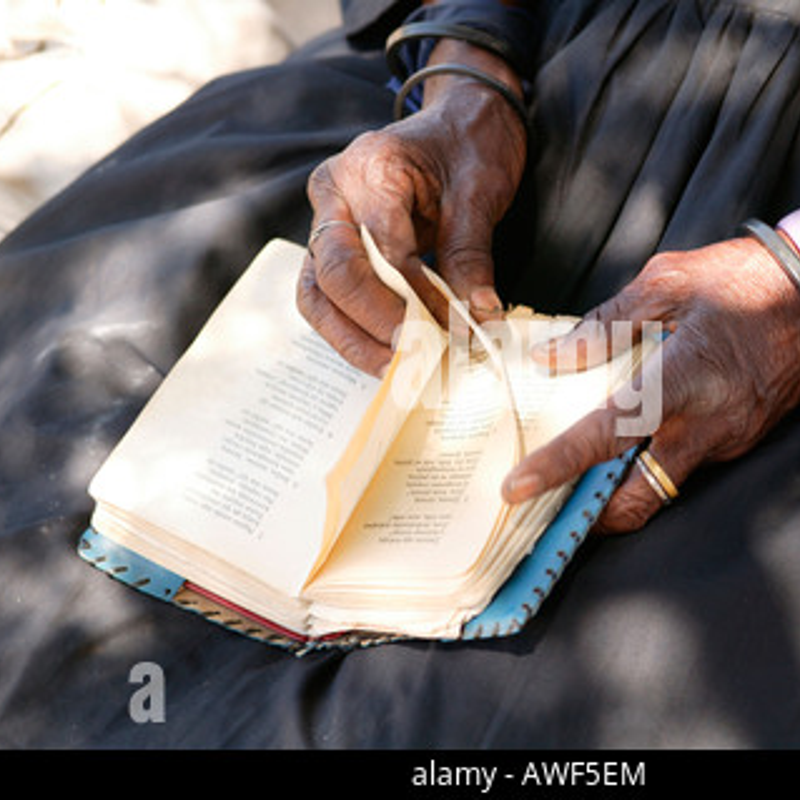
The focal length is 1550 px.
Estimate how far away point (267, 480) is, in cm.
57.0
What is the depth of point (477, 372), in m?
0.579
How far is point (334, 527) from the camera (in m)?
0.536
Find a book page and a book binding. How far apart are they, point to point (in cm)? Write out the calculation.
Book page: at (247, 432), depth ≈ 58.5 cm
Book binding: at (480, 625), depth ≈ 53.2 cm
Difference across the image ≈ 11.1 cm
Depth difference = 58.5 − 53.2 = 5.3 cm
Distance = √(difference across the image² + depth difference²) = √(11.1² + 5.3²) = 12.3 cm
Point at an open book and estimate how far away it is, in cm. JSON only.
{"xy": [339, 467], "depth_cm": 53.1}
